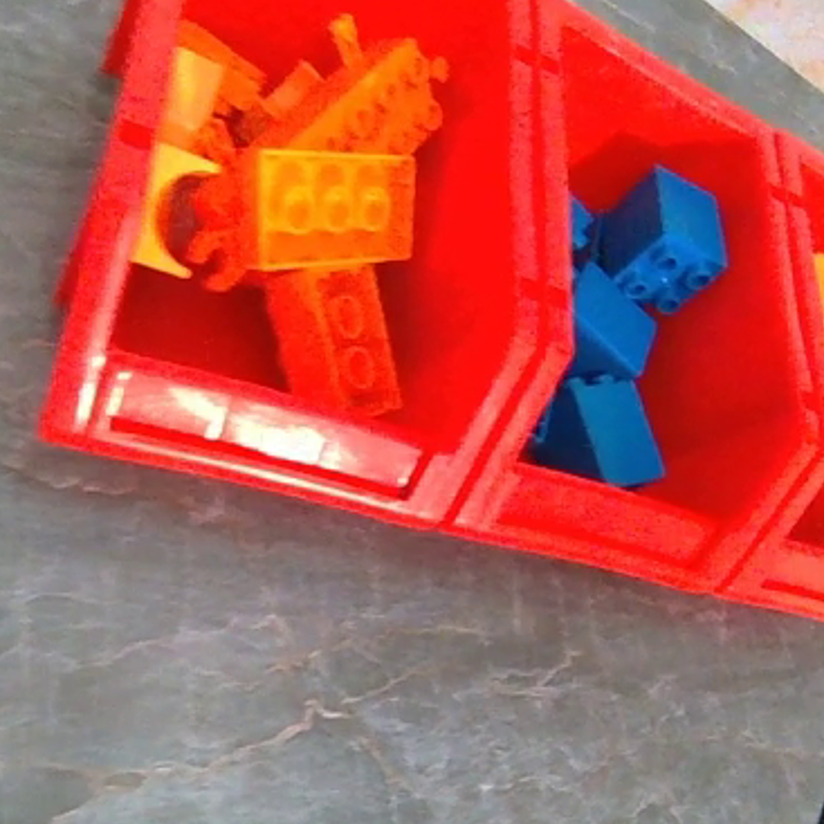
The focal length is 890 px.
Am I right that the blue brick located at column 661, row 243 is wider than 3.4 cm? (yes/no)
Yes.
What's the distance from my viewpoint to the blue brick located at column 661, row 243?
Approx. 322 mm.
